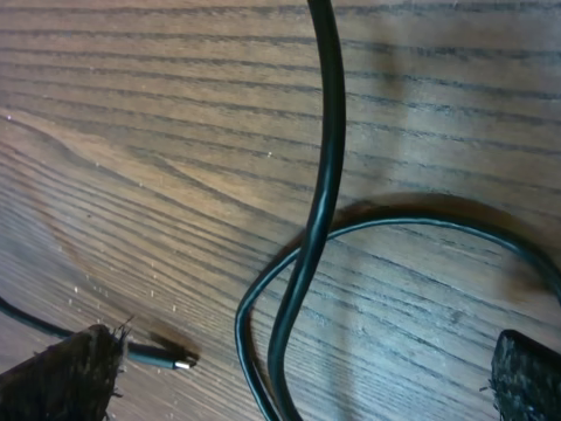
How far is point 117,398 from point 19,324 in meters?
0.08

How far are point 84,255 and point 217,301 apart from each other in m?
0.08

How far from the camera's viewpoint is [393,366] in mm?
132

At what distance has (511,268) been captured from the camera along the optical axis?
10.4 cm

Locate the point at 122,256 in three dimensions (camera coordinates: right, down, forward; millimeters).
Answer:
(-72, 21, 179)

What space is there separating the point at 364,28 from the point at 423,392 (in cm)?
12.1

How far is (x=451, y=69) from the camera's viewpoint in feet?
0.32

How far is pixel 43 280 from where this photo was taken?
214 mm

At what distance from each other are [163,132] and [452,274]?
0.373 ft

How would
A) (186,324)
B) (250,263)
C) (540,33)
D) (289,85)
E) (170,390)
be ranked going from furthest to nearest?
(170,390), (186,324), (250,263), (289,85), (540,33)

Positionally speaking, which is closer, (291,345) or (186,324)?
(291,345)

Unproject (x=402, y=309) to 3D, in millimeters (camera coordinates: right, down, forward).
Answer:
(41, 33, 123)

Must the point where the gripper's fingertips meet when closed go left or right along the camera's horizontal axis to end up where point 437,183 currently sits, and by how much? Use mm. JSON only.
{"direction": "right", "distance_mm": 38}

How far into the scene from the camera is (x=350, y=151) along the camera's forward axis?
0.379 ft

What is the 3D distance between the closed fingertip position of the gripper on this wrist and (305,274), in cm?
2.9

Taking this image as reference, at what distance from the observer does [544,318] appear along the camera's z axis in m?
0.10

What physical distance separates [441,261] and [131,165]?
0.406 feet

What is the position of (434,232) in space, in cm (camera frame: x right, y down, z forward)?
(4.7, 0.7, 11.1)

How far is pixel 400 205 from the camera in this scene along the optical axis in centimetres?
11.3

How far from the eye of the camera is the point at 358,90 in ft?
0.36

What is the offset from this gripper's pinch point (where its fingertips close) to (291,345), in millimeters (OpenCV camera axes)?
(-3, 19, 55)

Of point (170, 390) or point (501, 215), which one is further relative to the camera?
point (170, 390)

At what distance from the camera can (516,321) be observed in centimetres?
10.8

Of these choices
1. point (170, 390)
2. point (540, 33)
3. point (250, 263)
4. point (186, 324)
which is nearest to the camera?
point (540, 33)

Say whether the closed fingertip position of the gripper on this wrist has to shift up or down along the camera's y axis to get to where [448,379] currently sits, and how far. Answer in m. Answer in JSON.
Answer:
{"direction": "down", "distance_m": 0.023}
